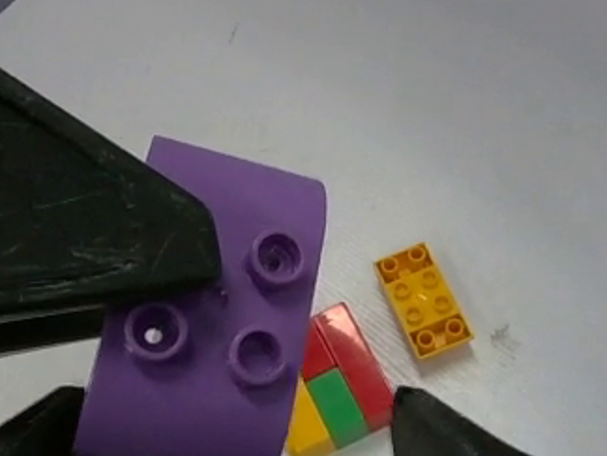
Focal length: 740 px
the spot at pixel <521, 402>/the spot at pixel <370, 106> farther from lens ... The spot at pixel <370, 106>
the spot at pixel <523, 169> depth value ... 45 centimetres
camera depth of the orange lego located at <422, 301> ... 40 centimetres
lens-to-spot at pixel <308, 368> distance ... 38 centimetres
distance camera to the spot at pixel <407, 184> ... 46 centimetres
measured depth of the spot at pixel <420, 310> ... 40 centimetres
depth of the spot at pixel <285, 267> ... 12 centimetres
